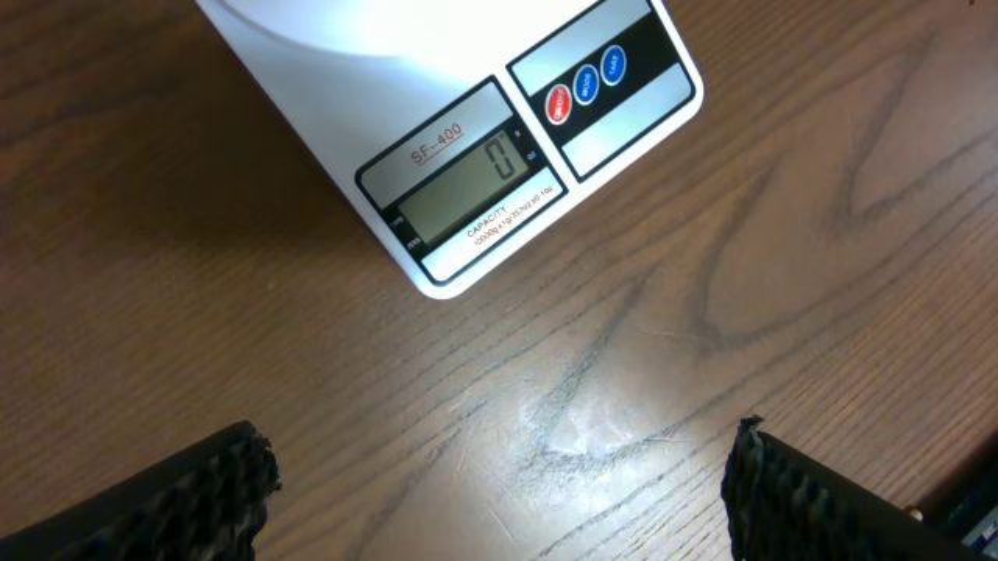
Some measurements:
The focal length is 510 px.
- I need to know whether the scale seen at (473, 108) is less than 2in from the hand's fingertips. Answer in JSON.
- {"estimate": false}
